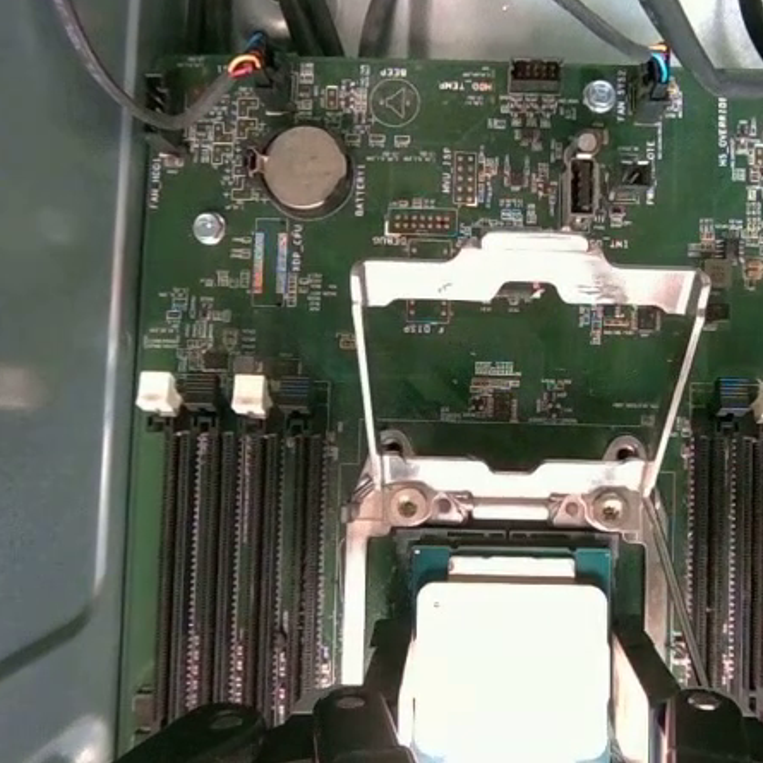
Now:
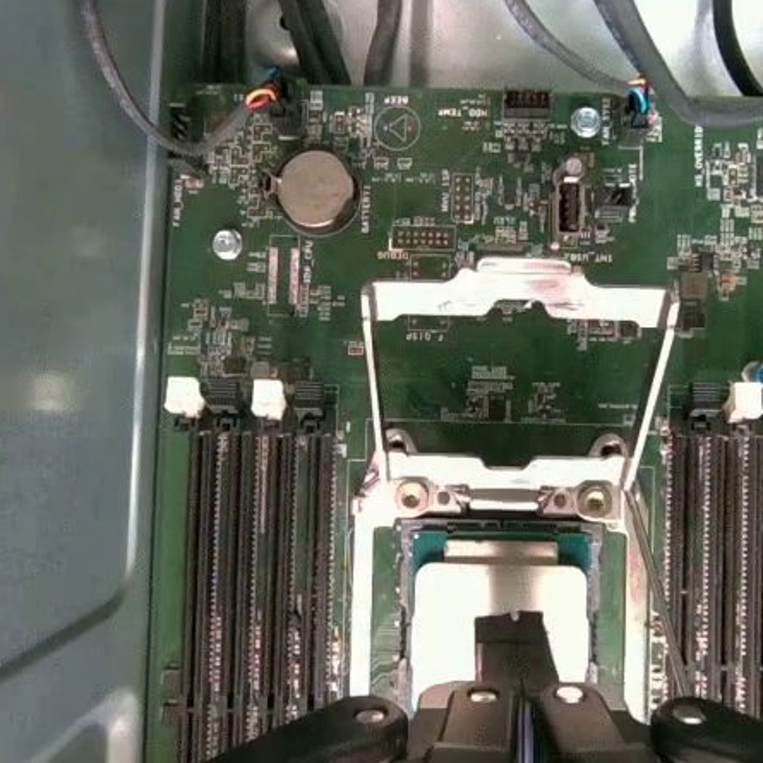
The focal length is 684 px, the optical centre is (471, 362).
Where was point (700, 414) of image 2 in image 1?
[727, 413]
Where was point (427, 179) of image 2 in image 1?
[427, 157]
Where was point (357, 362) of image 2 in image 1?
[349, 356]
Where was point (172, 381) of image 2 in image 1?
[145, 376]
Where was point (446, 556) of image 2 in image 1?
[451, 574]
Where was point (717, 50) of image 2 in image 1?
[741, 22]
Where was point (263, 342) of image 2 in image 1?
[247, 334]
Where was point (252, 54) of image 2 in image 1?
[240, 25]
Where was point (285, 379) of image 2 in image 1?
[270, 374]
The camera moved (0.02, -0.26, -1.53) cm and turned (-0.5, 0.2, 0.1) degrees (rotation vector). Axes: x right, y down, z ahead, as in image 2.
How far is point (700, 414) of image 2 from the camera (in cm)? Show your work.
In image 1: (727, 413)
Lens distortion: small
With the camera's turn undone = (727, 413) rotated by (0.5, -0.2, -0.1) degrees = (724, 406)
Shift in x = 724 - 700 = 24 px
Pixels from centre = 724 - 471 = 253 px
Depth = (focal length * move right - pixels from centre * move ahead) / shift = (684 * 0.02 - 253 * (-1.53)) / 24 = (13.68 - (-387.09)) / 24 = 400.77 / 24 = 16.7 cm
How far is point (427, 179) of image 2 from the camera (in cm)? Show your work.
In image 1: (427, 157)
Lens distortion: small
With the camera's turn undone = (427, 157) rotated by (0.5, -0.2, -0.1) degrees = (424, 151)
Shift in y = 151 - 179 = -28 px
Pixels from centre = 151 - 362 = -211 px
Depth = (focal length * move down - pixels from centre * move ahead) / shift = (684 * (-0.26) - (-211) * (-1.53)) / (-28) = (-177.84 - 322.83) / (-28) = -500.67 / (-28) = 17.9 cm
